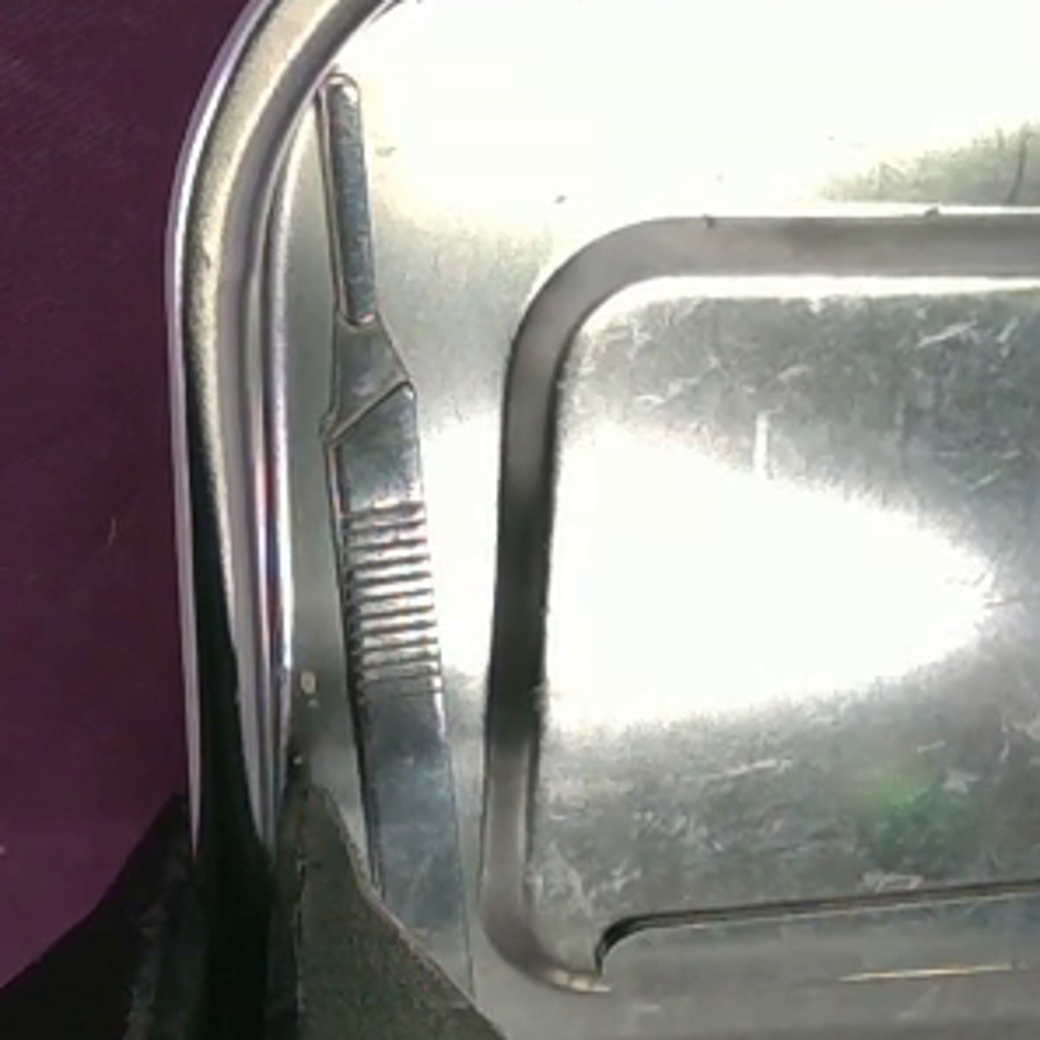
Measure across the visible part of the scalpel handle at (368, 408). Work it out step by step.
Actual size ~ 9.6 cm
Edge pixels: (337, 91), (420, 931)
Size in pixels = sqrt((420 - 337)**2 + (931 - 91)**2) = 844 px
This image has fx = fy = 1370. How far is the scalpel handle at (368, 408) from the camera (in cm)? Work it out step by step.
Distance from the camera = focal length * actual size / size in pixels = 1370 * 9.6 / 844 = 15.6 cm
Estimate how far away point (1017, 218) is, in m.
0.142
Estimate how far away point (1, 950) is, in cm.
16.5
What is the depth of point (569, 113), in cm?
13.3
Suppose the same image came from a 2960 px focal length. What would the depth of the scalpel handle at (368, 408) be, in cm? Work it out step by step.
Distance from the camera = focal length * actual size / size in pixels = 2960 * 9.6 / 844 = 33.7 cm
